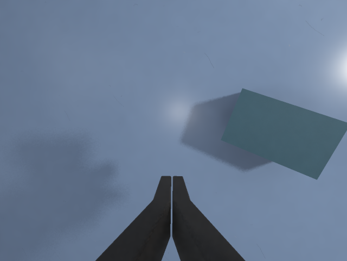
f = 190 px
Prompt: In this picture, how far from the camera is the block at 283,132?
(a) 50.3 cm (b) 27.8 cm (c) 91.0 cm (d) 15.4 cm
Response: (d) 15.4 cm

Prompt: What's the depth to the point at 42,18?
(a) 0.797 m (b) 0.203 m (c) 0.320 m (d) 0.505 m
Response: (c) 0.320 m

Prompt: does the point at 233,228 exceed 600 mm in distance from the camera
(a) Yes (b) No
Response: (b) No

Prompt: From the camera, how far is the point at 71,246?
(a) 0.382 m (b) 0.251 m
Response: (a) 0.382 m

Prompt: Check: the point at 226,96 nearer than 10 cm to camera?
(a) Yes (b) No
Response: (b) No

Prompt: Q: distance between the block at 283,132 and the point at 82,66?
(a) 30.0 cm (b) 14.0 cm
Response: (a) 30.0 cm

